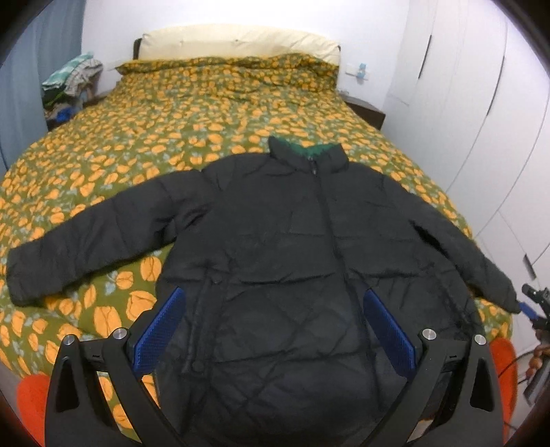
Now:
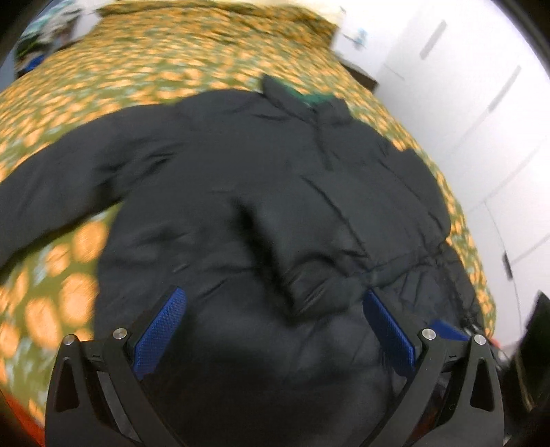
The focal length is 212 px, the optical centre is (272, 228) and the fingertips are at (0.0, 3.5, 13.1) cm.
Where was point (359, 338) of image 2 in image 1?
[346, 328]
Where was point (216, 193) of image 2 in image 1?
[241, 236]
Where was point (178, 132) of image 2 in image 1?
[210, 193]
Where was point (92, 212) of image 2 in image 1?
[152, 249]
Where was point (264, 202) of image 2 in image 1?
[277, 241]
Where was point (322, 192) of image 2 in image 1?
[323, 230]
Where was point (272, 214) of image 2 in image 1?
[283, 248]
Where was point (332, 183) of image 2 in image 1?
[332, 222]
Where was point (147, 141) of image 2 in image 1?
[189, 201]
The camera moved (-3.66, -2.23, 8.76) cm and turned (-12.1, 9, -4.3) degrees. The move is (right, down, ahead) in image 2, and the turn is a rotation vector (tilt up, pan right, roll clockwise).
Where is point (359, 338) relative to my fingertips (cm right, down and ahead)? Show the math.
Match in image 1: (346, 328)
Lens distortion: too large to triangulate
Depth ≈ 15.5 cm
Right of the camera ≈ 7.5 cm
Down from the camera ≈ 9.5 cm
From the fingertips = (right, down, depth) - fingertips = (7.5, 9.5, 15.5) - (0.0, 3.5, 13.1) = (7.5, 6.0, 2.4) cm
Would the fingertips close on that exact spot? no
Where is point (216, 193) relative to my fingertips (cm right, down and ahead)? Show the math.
Match in image 1: (241, 236)
Lens distortion: too large to triangulate
Depth ≈ 20.0 cm
Right of the camera ≈ -5.4 cm
Down from the camera ≈ -3.4 cm
From the fingertips = (right, down, depth) - fingertips = (-5.4, -3.4, 20.0) - (0.0, 3.5, 13.1) = (-5.4, -6.9, 6.9) cm
Would the fingertips close on that exact spot? no
